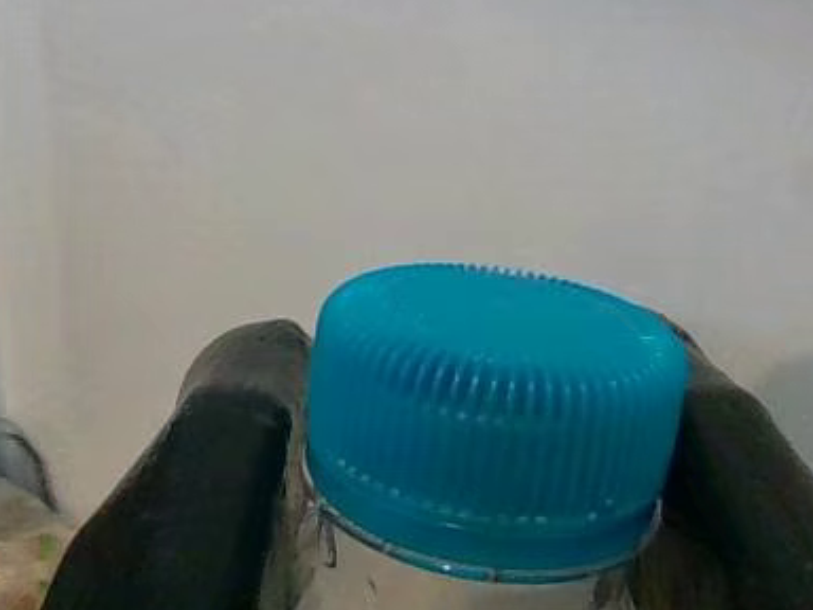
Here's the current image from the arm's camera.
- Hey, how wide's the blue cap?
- About 30 mm
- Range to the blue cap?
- About 61 mm
